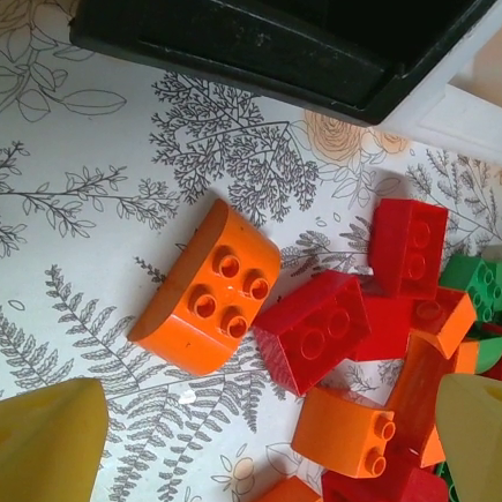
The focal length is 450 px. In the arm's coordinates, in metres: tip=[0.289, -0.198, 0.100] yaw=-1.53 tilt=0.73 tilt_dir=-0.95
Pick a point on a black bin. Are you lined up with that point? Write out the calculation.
Black bin: at (305, 35)
Where the gripper would land if lowered vertically: (134, 317)
Offset right in the picture: about 0.045 m
Offset up in the picture: about 0.093 m
Picture right, in the arm's axes = (cos(yaw), sin(yaw)) = (cos(-1.53), sin(-1.53)) = (0.041, -0.999)
Picture up, in the arm's axes = (-sin(yaw), cos(yaw)) = (0.999, 0.041)
Move = offset right * picture right + offset up * picture up = 0.045 * (0.041, -0.999) + 0.093 * (0.999, 0.041) = (0.095, -0.041) m
New position = tip + move = (0.289, -0.198) + (0.095, -0.041) = (0.384, -0.239) m
Length of the move = sqrt(0.095^2 + (-0.041)^2) = 0.103 m
Lined up (within 0.02 m)? 0.103 >= 0.02, so no
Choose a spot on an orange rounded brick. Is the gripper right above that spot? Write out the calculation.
Orange rounded brick: at (197, 317)
Where the gripper would land if lowered vertically: (134, 317)
Offset right in the picture: about 0.017 m
Offset up in the picture: about 0.000 m
Picture right, in the arm's axes = (cos(yaw), sin(yaw)) = (cos(-1.53), sin(-1.53)) = (0.041, -0.999)
Picture up, in the arm's axes = (-sin(yaw), cos(yaw)) = (0.999, 0.041)
Move = offset right * picture right + offset up * picture up = 0.017 * (0.041, -0.999) + 0.000 * (0.999, 0.041) = (0.001, -0.017) m
New position = tip + move = (0.289, -0.198) + (0.001, -0.017) = (0.290, -0.215) m
Length of the move = sqrt(0.001^2 + (-0.017)^2) = 0.017 m
Lined up (within 0.02 m)? 0.017 < 0.02, so yes
